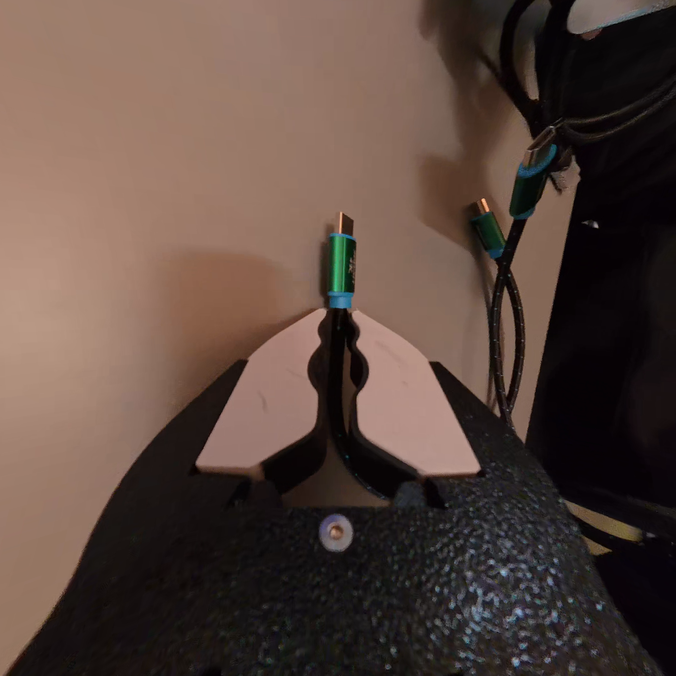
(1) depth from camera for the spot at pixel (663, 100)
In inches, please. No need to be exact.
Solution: Estimated at 9in.
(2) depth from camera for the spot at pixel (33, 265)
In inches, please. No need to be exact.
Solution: Estimated at 3in.
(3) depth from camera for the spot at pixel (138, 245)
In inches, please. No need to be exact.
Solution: Estimated at 4in.
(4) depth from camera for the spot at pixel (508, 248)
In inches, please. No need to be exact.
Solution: Estimated at 7in.
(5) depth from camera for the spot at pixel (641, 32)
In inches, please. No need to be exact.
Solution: Estimated at 8in.
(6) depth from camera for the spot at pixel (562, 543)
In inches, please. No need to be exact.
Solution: Estimated at 2in.
